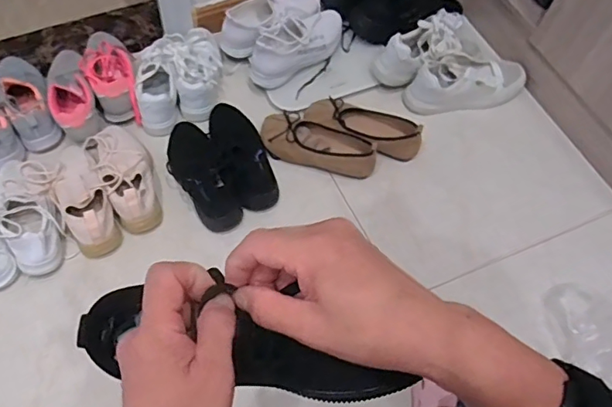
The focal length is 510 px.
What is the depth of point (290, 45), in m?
1.04
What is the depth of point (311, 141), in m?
0.98
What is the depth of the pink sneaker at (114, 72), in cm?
108.0
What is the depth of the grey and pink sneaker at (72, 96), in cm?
105.6
